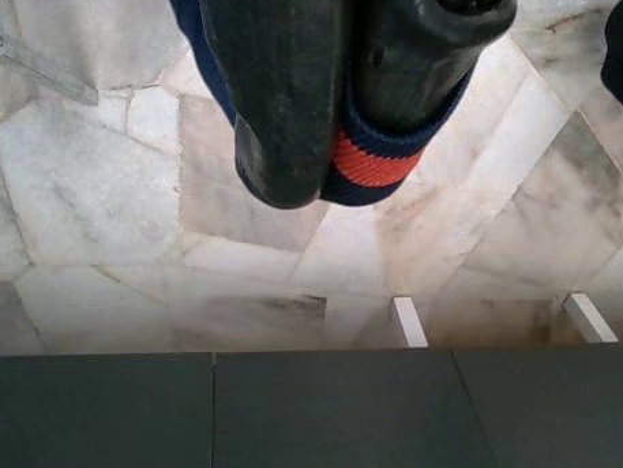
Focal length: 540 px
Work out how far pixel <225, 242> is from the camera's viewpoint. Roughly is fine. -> 0.98 meters from the camera.
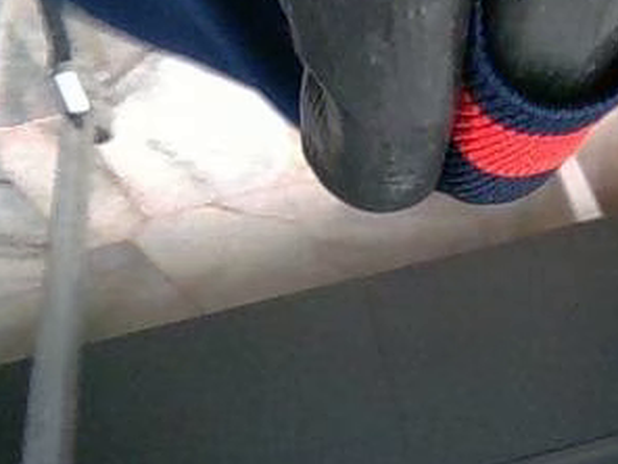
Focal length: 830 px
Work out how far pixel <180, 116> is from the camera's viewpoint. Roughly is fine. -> 1.23 meters from the camera.
